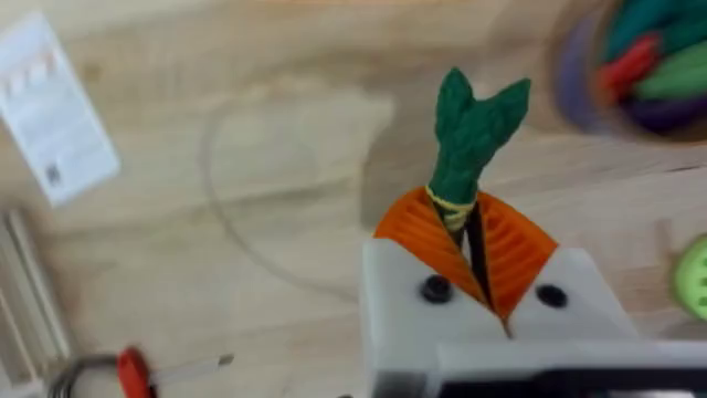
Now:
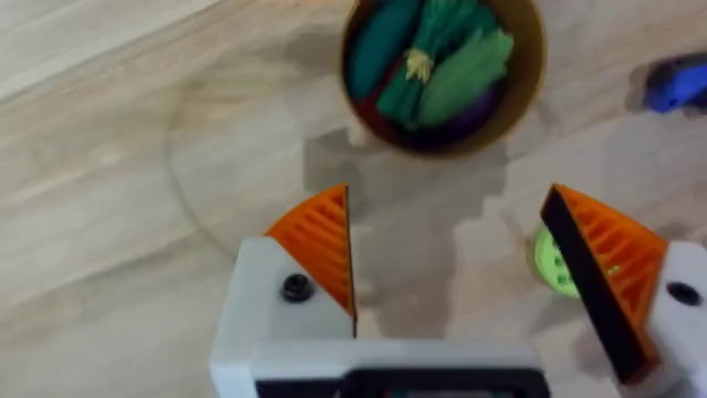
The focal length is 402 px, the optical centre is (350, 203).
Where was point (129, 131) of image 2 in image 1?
[321, 75]
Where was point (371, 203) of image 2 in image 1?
[531, 188]
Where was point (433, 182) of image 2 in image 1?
[596, 180]
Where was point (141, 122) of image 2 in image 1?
[334, 69]
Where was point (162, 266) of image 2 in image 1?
[319, 206]
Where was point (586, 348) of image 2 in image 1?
out of view
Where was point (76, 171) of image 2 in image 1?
[263, 103]
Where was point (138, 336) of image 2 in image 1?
[281, 265]
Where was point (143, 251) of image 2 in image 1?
[305, 188]
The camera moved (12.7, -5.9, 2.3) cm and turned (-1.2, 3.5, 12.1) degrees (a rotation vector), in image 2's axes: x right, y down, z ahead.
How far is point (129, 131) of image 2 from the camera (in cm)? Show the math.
Same point in image 1: (321, 75)
Lens distortion: small
Without the rotation = (321, 75) rotated by (1.2, -3.5, -12.1) degrees = (269, 76)
Disparity in x = 269 - 129 = 140 px
Pixels from centre = 269 - 350 = -81 px
Depth = (focal length * move right - pixels from centre * move ahead) / disparity = (402 * 12.7 - (-81) * 2.3) / 140 = (5105.4 - (-186.3)) / 140 = 5291.7 / 140 = 37.8 cm
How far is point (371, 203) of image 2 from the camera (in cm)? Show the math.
Same point in image 1: (531, 188)
Lens distortion: small
Without the rotation = (531, 188) rotated by (1.2, -3.5, -12.1) degrees = (495, 146)
Disparity in x = 495 - 371 = 124 px
Pixels from centre = 495 - 350 = 145 px
Depth = (focal length * move right - pixels from centre * move ahead) / disparity = (402 * 12.7 - 145 * 2.3) / 124 = (5105.4 - 333.5) / 124 = 4771.9 / 124 = 38.5 cm
